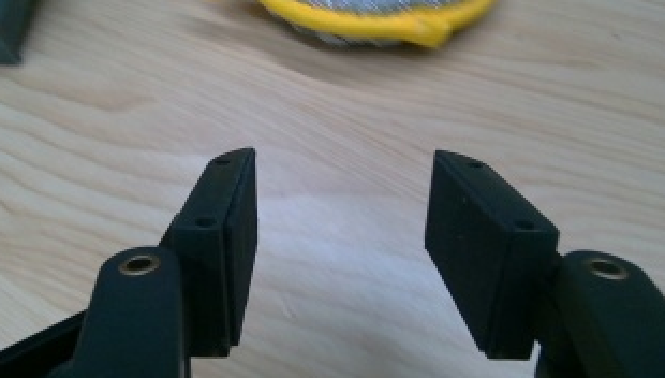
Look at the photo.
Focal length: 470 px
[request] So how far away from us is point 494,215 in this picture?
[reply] 8.1cm
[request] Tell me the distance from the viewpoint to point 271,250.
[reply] 15.5cm
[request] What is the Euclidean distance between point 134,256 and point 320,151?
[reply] 11.1cm
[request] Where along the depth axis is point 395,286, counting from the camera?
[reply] 15.0cm
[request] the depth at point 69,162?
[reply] 17.2cm
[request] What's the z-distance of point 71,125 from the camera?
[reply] 18.2cm
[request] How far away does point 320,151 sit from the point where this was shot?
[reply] 17.6cm
